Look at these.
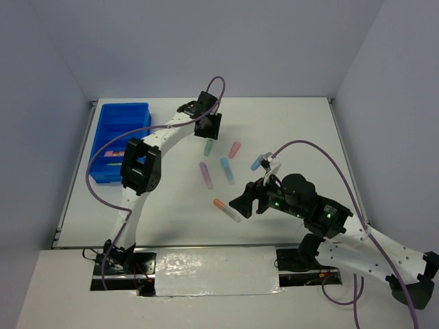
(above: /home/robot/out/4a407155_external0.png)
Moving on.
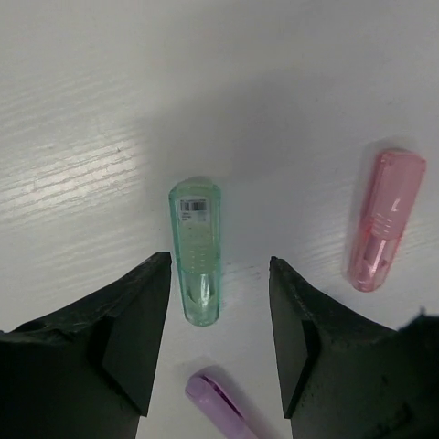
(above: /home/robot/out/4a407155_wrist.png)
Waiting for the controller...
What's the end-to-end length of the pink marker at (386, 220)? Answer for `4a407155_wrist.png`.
About 8.5 centimetres

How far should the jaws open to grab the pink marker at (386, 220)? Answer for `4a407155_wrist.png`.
About 2.6 centimetres

